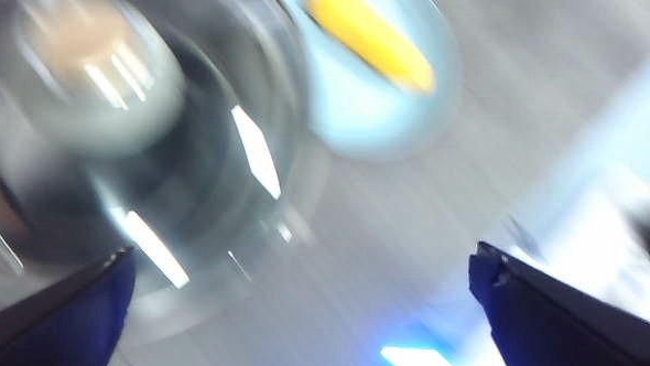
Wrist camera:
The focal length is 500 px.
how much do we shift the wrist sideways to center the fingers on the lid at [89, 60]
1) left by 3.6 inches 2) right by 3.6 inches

1)

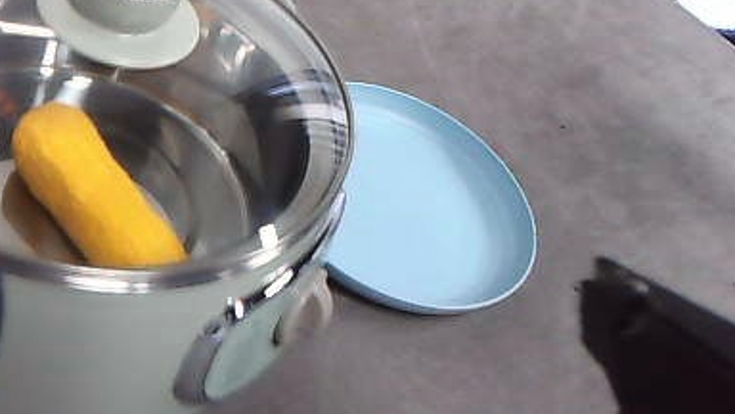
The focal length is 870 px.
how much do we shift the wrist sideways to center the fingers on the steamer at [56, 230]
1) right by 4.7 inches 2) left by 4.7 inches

2)

